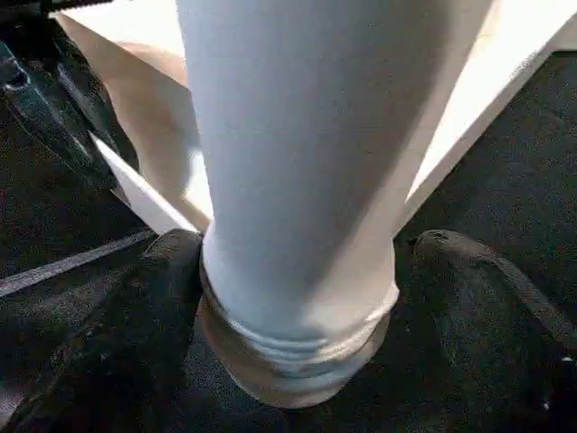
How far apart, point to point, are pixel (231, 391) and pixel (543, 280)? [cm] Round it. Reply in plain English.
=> In the real scene, pixel (231, 391) and pixel (543, 280) are separated by 15 cm, point to point.
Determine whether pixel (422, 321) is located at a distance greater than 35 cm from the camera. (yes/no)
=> no
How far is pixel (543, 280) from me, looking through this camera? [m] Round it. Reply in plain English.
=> Relative to the camera, pixel (543, 280) sits at a depth of 0.16 m.
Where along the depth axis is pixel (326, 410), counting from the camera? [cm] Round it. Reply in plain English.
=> Seen from the camera, pixel (326, 410) lies at a depth of 12 cm.
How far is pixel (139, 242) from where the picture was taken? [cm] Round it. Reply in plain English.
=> The camera sees pixel (139, 242) at a depth of 16 cm.
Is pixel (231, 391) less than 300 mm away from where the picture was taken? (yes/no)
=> yes
